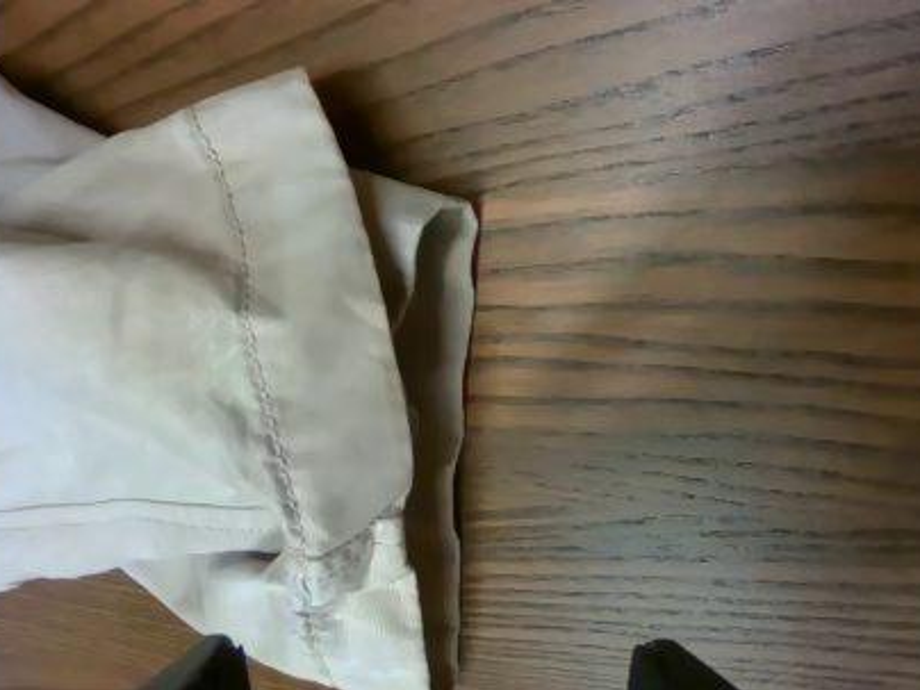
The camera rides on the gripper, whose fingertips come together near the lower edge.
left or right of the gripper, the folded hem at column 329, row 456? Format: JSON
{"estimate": "left"}
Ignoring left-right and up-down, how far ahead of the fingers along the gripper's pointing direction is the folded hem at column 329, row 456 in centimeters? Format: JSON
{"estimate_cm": 6.4}
